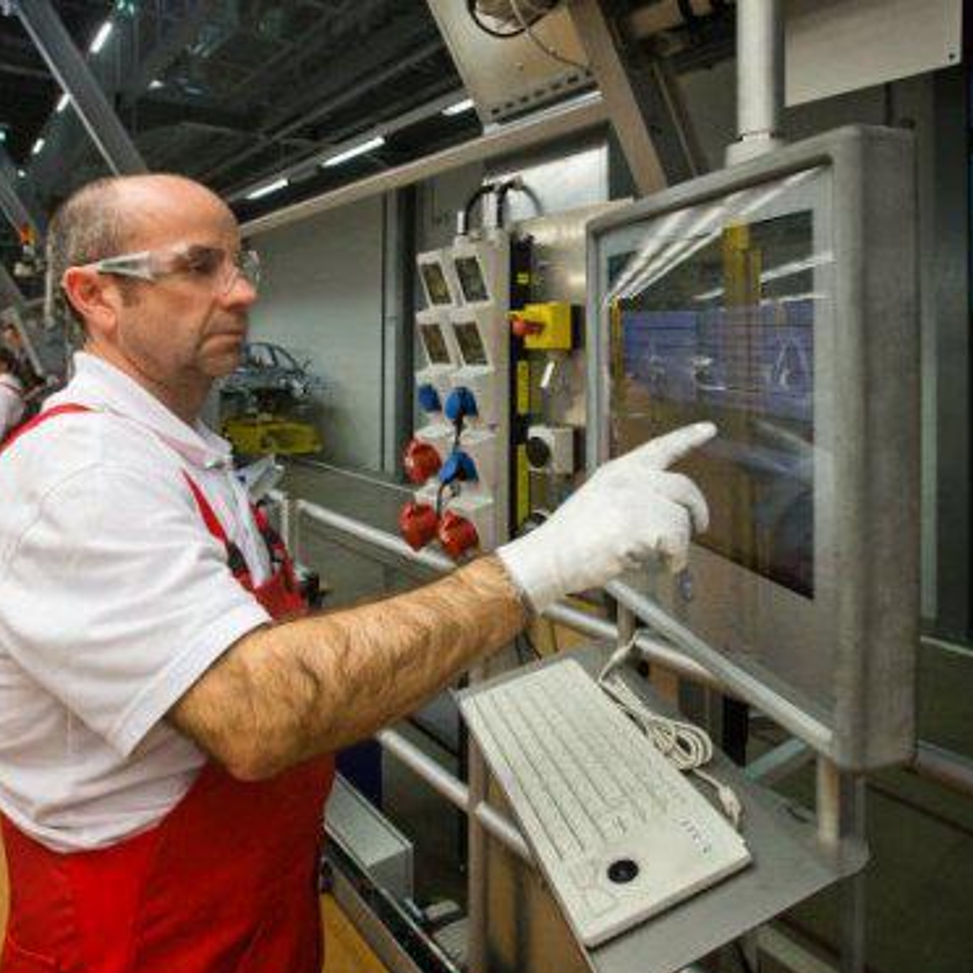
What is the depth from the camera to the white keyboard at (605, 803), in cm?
90.8
